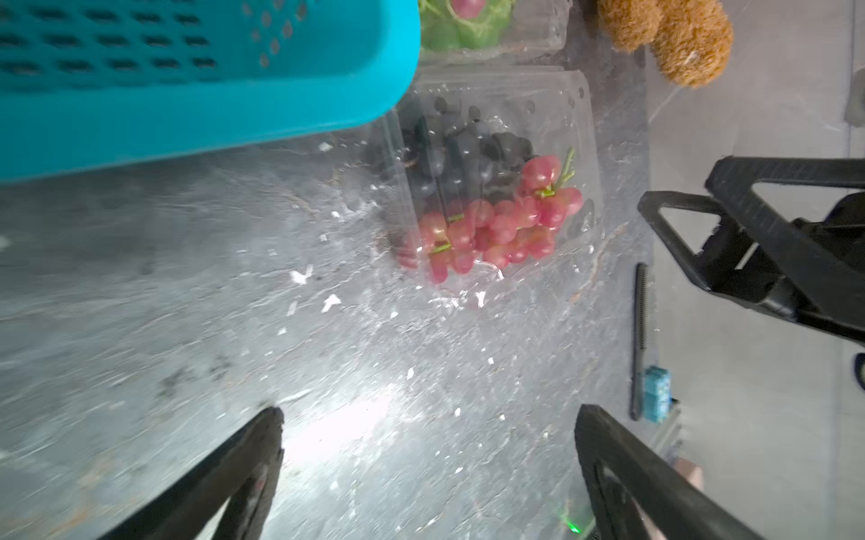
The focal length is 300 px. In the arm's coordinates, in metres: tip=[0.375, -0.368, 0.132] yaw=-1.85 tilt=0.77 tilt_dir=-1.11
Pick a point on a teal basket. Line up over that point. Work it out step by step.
Teal basket: pixel (115, 111)
Going straight down, the gripper lands at: (325, 349)
Gap right in the picture ≈ -0.072 m
Gap up in the picture ≈ 0.078 m
Picture right, in the arm's axes = (cos(yaw), sin(yaw)) = (cos(-1.85), sin(-1.85)) = (-0.276, -0.961)
Picture up, in the arm's axes = (-sin(yaw), cos(yaw)) = (0.961, -0.276)
Move = gap right × picture right + gap up × picture up = -0.072 × (-0.276, -0.961) + 0.078 × (0.961, -0.276) = (0.095, 0.048) m
New position = tip + move = (0.375, -0.368) + (0.095, 0.048) = (0.470, -0.320) m
Length of the move = √(0.095² + 0.048²) = 0.106 m
Already lined up (within 0.02 m)? 0.106 ≥ 0.02, so no
